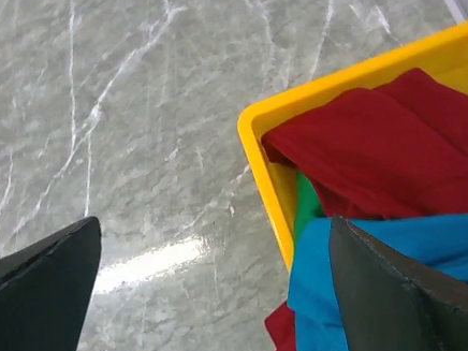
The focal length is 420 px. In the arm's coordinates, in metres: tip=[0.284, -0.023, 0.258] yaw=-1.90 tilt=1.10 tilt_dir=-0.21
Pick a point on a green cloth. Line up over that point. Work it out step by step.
Green cloth: pixel (308, 207)
Spot straight below the gripper: (279, 248)
Error right in the image ≈ 0.023 m
Error up in the image ≈ 0.032 m
Image right, in the arm's axes = (cos(yaw), sin(yaw)) = (cos(-1.90), sin(-1.90)) = (-0.323, -0.946)
Image up, in the arm's axes = (-sin(yaw), cos(yaw)) = (0.946, -0.323)
Move = error right × image right + error up × image up = 0.023 × (-0.323, -0.946) + 0.032 × (0.946, -0.323) = (0.023, -0.032) m
New position = tip + move = (0.284, -0.023) + (0.023, -0.032) = (0.307, -0.055) m
Distance to move = √(0.023² + (-0.032)²) = 0.039 m
Lined up to begin with (within 0.02 m)? 0.039 ≥ 0.02, so no
